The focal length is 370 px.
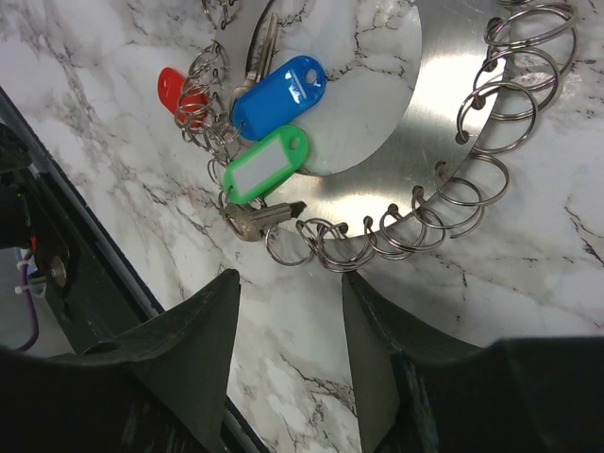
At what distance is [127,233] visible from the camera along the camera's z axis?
0.279 metres

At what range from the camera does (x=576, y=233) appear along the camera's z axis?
0.111m

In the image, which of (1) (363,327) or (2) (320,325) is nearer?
(1) (363,327)

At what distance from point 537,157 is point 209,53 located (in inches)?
6.40

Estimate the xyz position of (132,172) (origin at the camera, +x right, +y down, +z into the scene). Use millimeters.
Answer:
(-122, -40, 262)

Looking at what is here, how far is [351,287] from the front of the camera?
11.9cm

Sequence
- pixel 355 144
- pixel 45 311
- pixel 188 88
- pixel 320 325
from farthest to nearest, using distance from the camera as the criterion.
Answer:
pixel 45 311
pixel 188 88
pixel 320 325
pixel 355 144

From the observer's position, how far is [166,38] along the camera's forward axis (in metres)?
0.217

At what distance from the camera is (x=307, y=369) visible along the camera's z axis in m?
0.186

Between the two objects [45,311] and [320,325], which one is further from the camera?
[45,311]

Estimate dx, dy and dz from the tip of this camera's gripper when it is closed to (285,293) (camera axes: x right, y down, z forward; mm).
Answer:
(-4, 13, 39)

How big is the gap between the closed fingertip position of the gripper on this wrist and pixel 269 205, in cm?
4.2

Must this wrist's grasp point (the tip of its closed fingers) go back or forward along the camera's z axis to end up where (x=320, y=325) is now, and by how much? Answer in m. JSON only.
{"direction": "forward", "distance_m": 0.028}

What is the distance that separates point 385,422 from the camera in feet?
0.233

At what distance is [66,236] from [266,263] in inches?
9.99

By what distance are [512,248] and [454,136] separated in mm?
42

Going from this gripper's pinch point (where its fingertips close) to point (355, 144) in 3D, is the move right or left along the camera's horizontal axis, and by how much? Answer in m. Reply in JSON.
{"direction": "right", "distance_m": 0.027}

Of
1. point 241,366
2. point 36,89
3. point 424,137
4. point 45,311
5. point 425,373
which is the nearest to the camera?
point 425,373

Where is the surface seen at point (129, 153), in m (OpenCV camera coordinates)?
(-0.123, -0.053, 0.260)

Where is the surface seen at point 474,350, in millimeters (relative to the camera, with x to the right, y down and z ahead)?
(32, 23, 69)

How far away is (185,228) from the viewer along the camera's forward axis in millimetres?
233

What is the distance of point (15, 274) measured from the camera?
459 millimetres

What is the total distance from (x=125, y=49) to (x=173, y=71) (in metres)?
0.060

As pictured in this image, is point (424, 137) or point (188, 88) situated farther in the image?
point (188, 88)

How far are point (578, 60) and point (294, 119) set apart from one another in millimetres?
104

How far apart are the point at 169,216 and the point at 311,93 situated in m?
0.134

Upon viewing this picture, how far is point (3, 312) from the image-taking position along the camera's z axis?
436 mm
